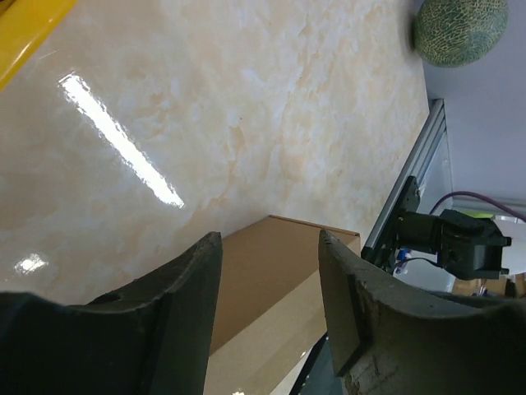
Which horizontal side of the robot's hand does the yellow tray at (28, 20) occupy in the photo?
Answer:
left
left or right: which way does the plain brown cardboard express box at (269, 313) go to reach the yellow tray at (28, 20)?
Answer:
left
Which vertical direction in the frame gets the yellow tray at (28, 20) over to the plain brown cardboard express box at (269, 313)?
Answer:
down
Tell me whether the yellow tray at (28, 20) has to head closer to the camera or farther from the camera to reach the plain brown cardboard express box at (269, 313).
Answer:
farther
